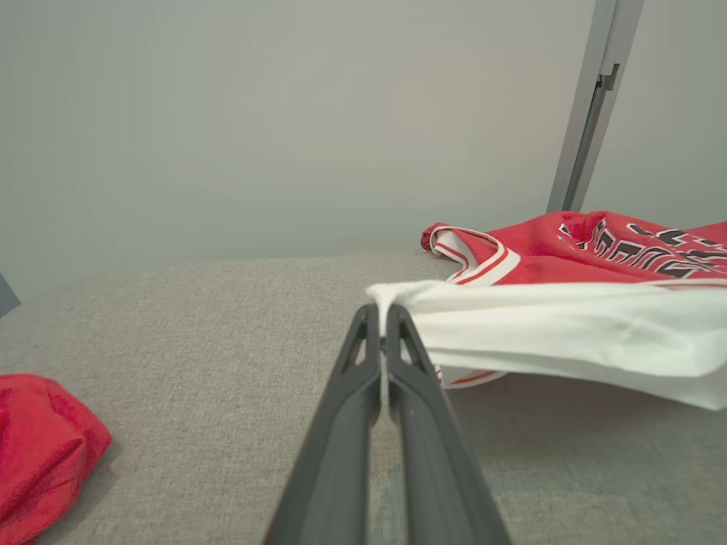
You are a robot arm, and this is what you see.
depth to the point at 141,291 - 12.8 inches
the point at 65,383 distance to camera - 8.9 inches
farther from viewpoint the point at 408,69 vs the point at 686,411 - The point at 408,69
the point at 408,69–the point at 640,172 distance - 16.6 inches
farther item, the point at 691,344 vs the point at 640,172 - The point at 640,172
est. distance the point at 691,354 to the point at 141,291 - 14.5 inches
